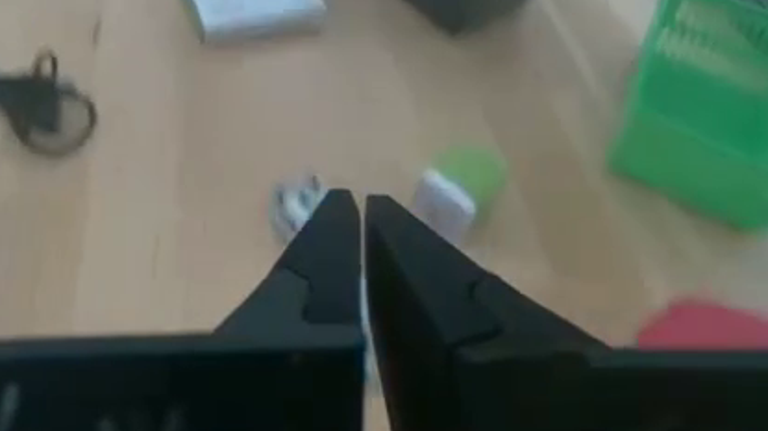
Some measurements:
The distance from the fingertips to the green basket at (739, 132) is 40 cm.
